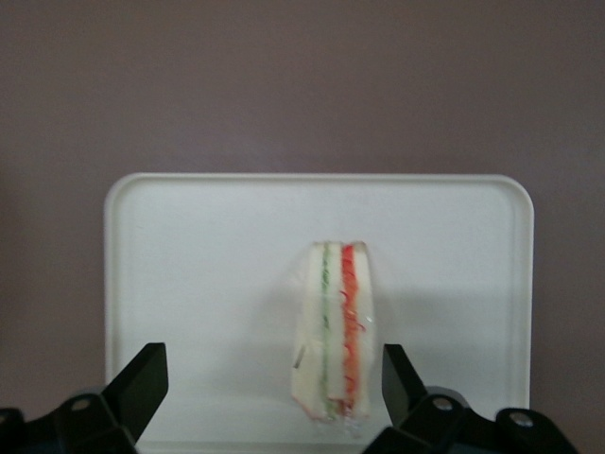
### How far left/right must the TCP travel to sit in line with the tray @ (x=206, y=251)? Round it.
0.08 meters left.

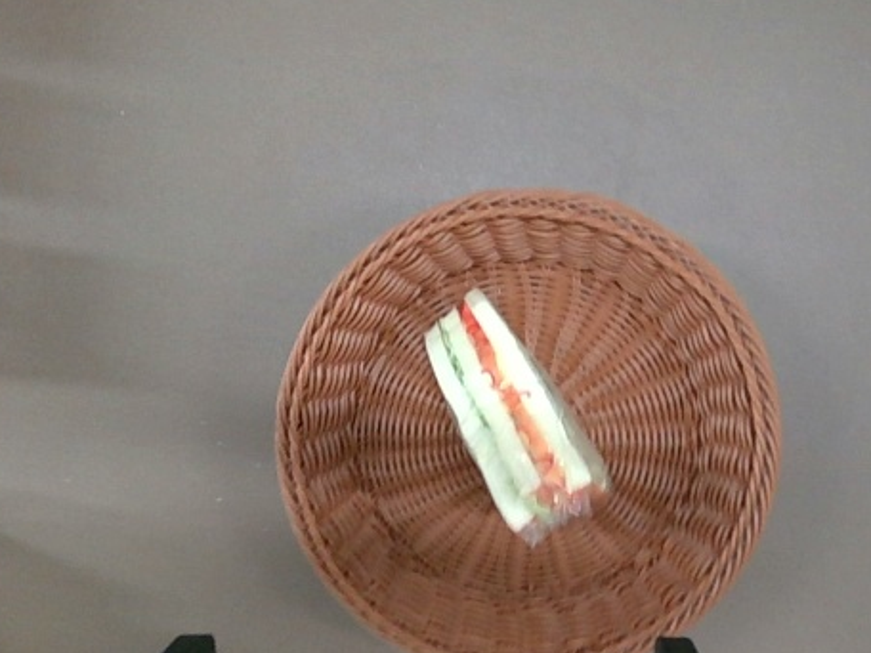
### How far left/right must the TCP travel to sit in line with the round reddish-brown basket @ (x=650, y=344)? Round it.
0.11 meters right.

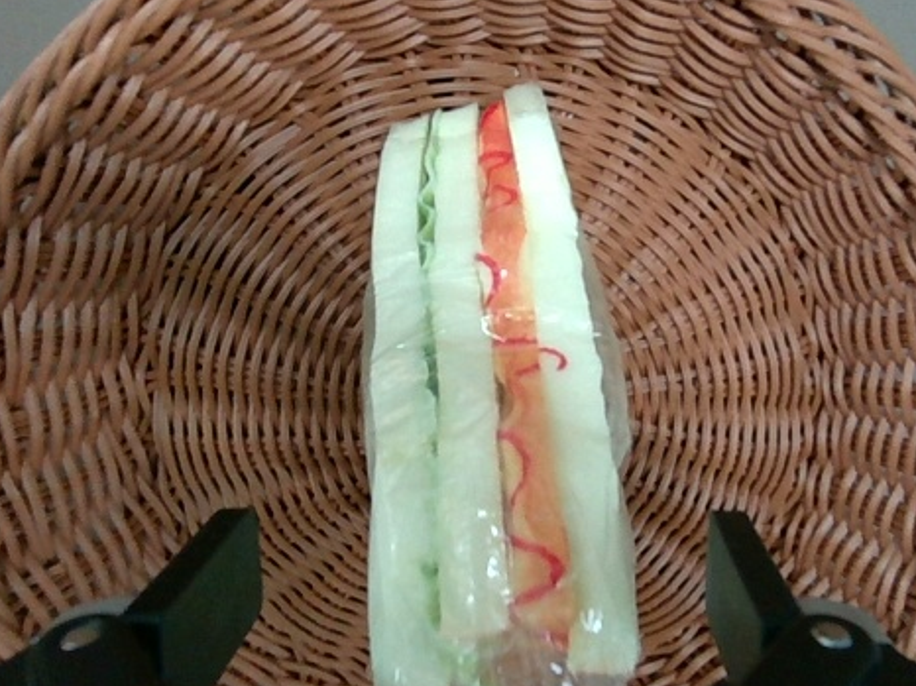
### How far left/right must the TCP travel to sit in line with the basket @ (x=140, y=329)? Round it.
0.11 meters left.

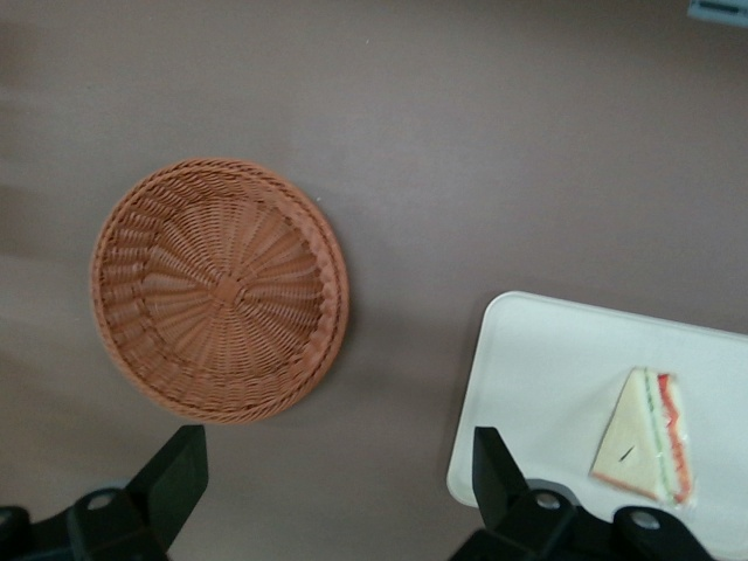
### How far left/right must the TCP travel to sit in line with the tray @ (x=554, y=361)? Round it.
0.22 meters right.

